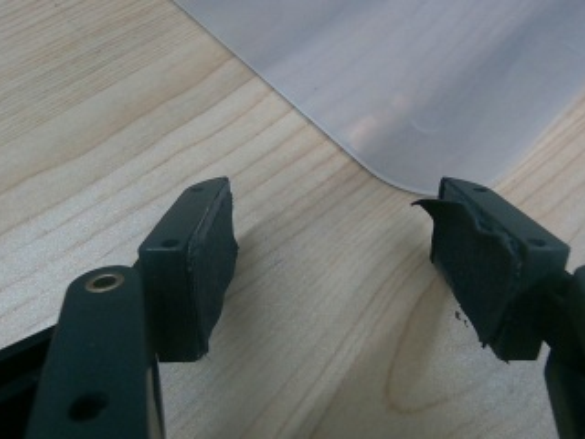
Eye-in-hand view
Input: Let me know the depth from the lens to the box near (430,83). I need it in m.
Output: The depth is 0.135 metres.
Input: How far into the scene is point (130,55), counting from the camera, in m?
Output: That's 0.143 metres.
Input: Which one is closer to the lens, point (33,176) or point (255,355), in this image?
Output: Point (255,355) is closest.
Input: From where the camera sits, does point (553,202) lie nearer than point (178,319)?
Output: no
